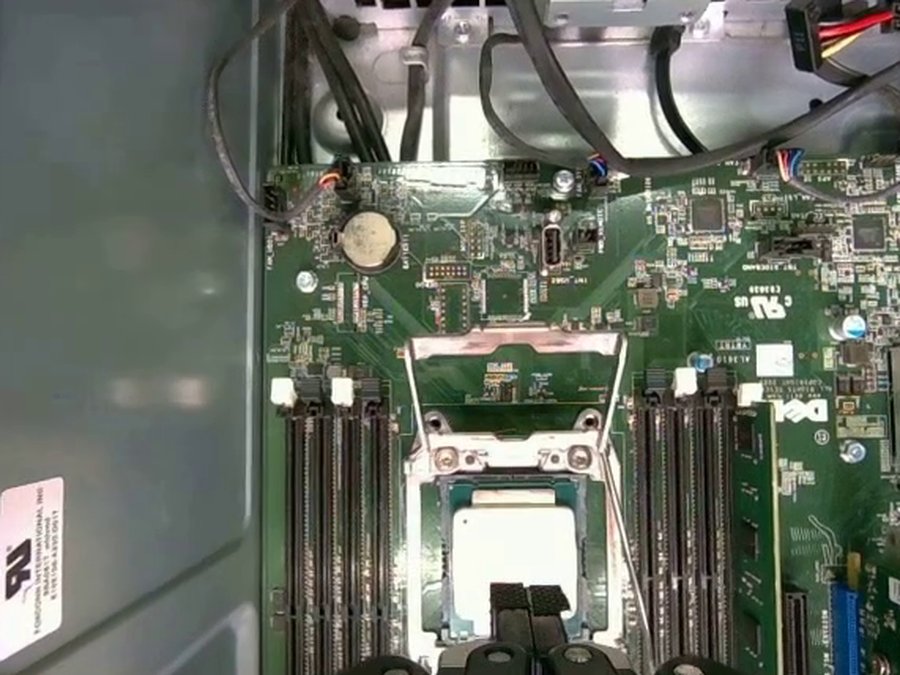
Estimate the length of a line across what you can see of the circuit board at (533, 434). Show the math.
Physical size ~ 22.5 cm
Edges: (263, 431), (891, 440)
Size in the image = sqrt((891 - 263)**2 + (440 - 431)**2) = 628 px
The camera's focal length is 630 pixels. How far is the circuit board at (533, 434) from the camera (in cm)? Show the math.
Depth = focal length * physical size / size in the image = 630 * 22.5 / 628 = 22.6 cm
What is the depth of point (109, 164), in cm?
14.1
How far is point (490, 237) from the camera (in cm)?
22.8
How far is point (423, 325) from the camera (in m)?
0.227
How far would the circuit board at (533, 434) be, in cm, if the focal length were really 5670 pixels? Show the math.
Depth = focal length * physical size / size in the image = 5670 * 22.5 / 628 = 203.1 cm
